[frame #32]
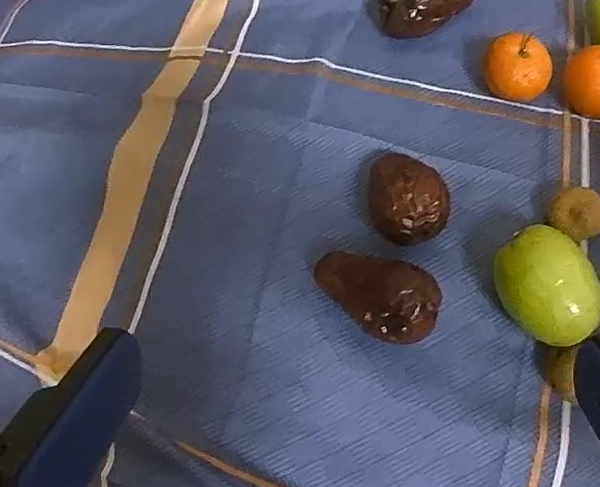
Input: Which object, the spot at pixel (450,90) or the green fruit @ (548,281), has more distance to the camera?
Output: The spot at pixel (450,90).
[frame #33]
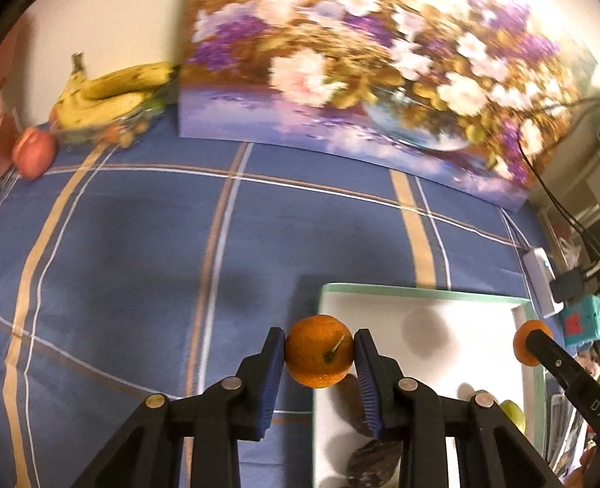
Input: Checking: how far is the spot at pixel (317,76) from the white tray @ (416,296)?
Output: ~25.7 centimetres.
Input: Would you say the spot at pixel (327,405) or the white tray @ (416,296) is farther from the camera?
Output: The white tray @ (416,296).
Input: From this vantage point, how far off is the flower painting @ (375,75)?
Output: ~24.3 centimetres.
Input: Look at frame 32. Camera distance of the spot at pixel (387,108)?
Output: ~25.2 centimetres.
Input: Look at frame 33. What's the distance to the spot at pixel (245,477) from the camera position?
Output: ~13.0 centimetres.
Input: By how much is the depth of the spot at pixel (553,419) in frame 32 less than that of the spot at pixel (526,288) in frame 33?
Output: 9.6 centimetres.
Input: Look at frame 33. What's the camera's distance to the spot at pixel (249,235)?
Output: ~23.6 centimetres.
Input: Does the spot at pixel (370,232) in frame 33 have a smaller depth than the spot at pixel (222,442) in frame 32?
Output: No.
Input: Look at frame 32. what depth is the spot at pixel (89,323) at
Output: ~24.9 centimetres.
